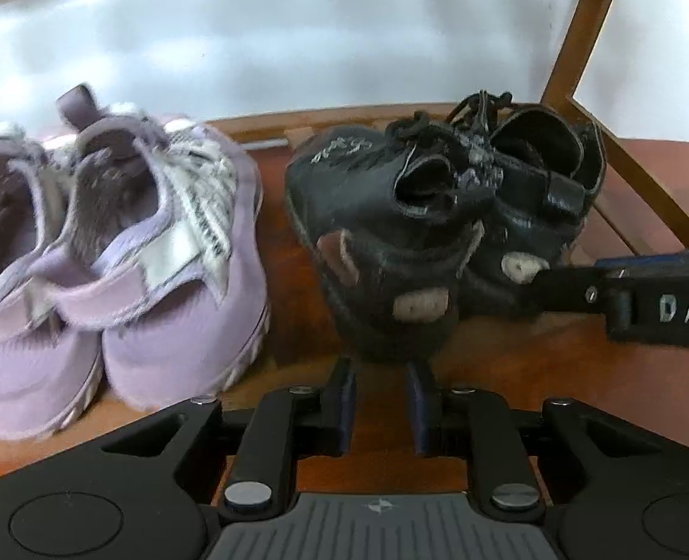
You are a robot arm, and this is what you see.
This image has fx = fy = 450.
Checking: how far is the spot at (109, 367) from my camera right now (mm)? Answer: 168 millimetres
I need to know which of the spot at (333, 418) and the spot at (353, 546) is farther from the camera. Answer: The spot at (333, 418)
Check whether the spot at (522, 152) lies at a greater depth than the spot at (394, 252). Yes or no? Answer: Yes
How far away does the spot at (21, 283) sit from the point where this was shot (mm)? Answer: 132 millimetres
